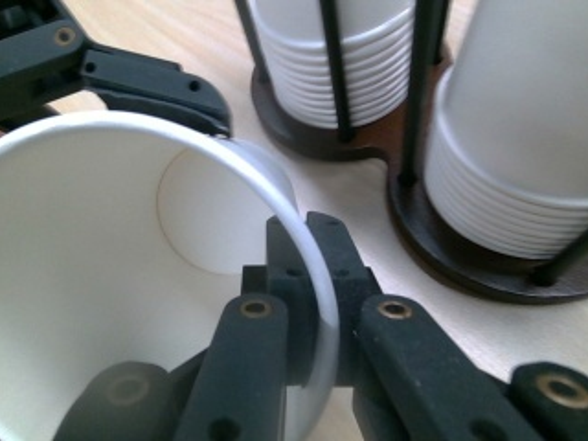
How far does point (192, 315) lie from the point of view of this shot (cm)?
Approximately 15.0 centimeters
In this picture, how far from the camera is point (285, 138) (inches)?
Approximately 8.2 inches
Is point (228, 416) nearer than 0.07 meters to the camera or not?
Yes
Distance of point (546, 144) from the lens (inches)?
Approximately 4.3 inches
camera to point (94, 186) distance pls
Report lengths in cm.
Approximately 10.4 centimeters
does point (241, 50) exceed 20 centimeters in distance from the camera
Yes
